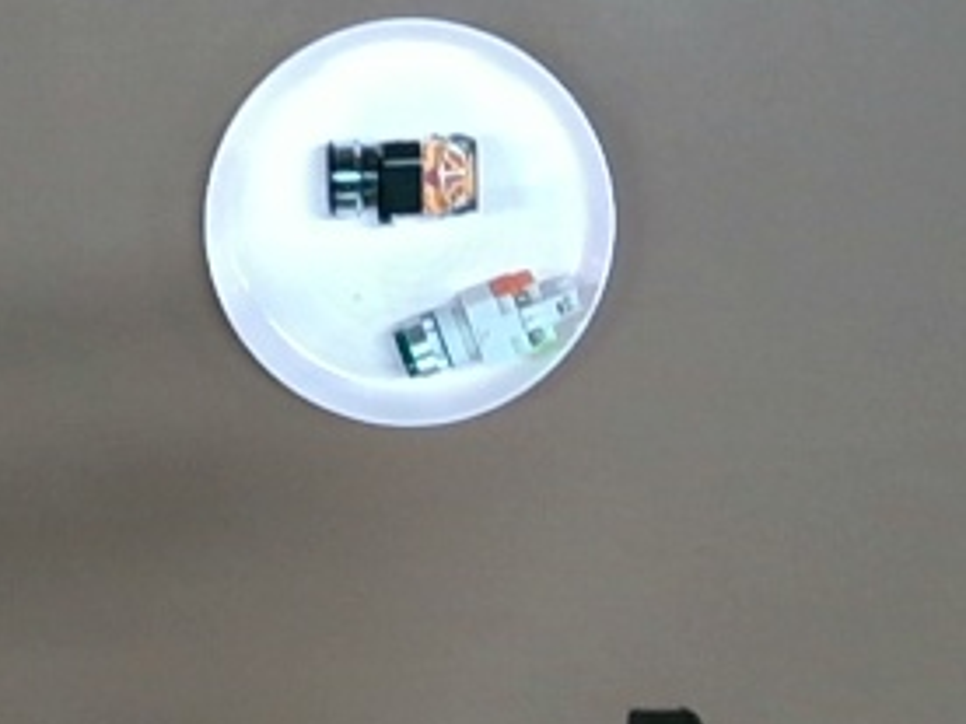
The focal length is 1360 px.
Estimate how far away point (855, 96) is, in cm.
61.4
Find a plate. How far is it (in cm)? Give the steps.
Pixel: (313, 285)
Edge pixels: (204, 222), (614, 222)
Span in the image = 614 − 204 = 410 px
Physical span ≈ 18.6 cm
Depth = focal length × physical span ÷ span in the image = 1360 × 18.6 ÷ 410 = 61.7 cm
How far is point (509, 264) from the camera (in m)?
0.627
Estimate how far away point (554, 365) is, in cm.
63.6
